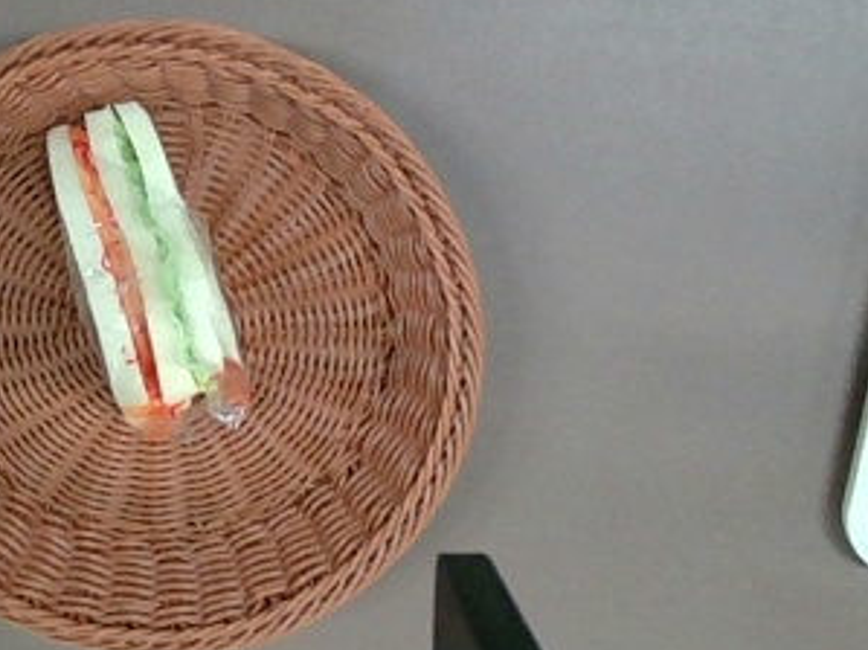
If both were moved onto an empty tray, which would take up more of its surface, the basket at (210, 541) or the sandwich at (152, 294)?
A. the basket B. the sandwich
A
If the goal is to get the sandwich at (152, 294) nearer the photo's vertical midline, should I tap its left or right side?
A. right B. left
B
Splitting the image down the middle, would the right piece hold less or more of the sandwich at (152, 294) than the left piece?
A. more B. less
B
